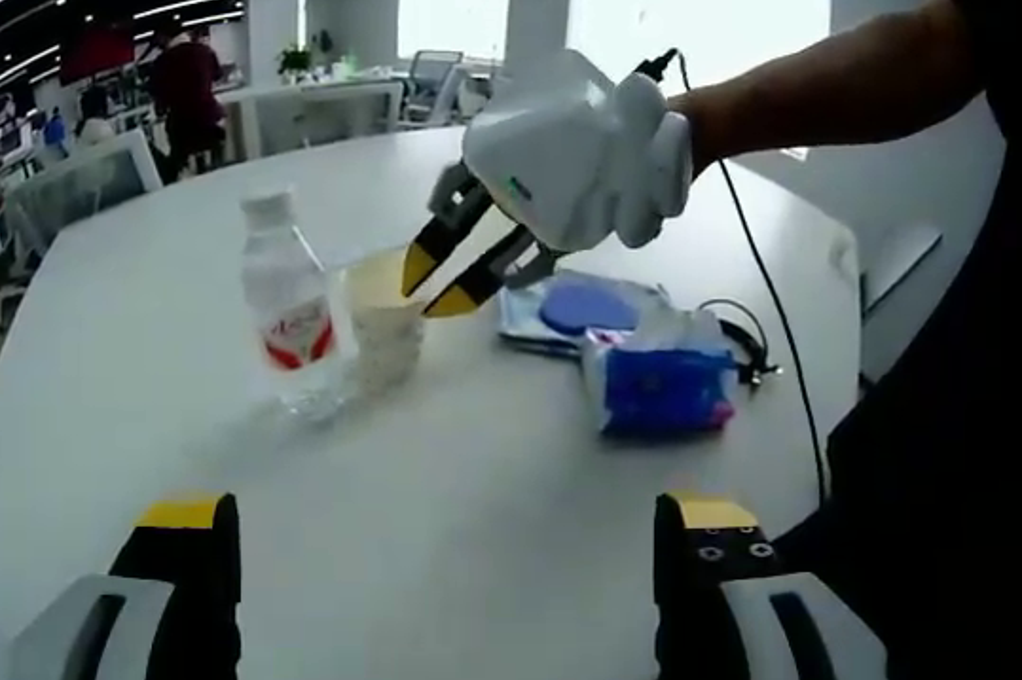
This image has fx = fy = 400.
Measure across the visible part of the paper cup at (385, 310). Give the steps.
Real size ≈ 11.3 cm
Edge pixels: (379, 254), (395, 386)
Size in the image = √((395 - 379)² + (386 - 254)²) = 133 px
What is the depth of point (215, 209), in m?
0.64
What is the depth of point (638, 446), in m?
0.29
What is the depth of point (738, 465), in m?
0.27
